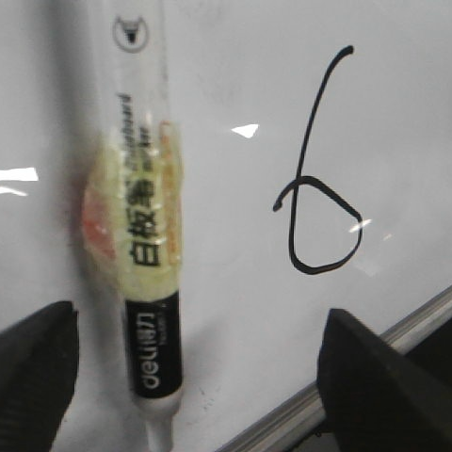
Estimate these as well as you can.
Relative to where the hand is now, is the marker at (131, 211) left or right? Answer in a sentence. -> To grasp the marker at (131, 211), the jaws have to slide left.
